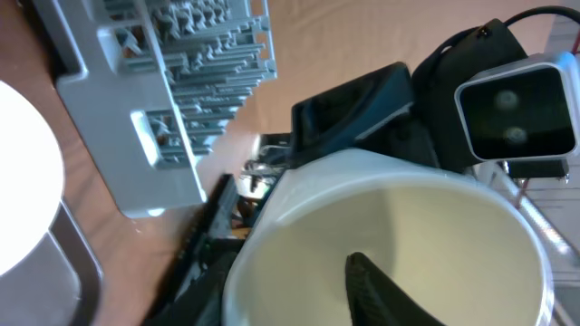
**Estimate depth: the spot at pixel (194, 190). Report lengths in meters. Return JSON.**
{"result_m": 0.306}

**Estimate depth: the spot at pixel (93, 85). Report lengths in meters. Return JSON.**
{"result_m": 0.254}

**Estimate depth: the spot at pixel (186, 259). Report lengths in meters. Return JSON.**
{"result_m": 0.451}

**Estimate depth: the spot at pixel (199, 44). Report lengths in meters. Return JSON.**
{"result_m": 0.494}

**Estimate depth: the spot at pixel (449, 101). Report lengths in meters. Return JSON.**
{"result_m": 0.154}

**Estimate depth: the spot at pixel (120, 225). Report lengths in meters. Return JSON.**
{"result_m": 0.327}

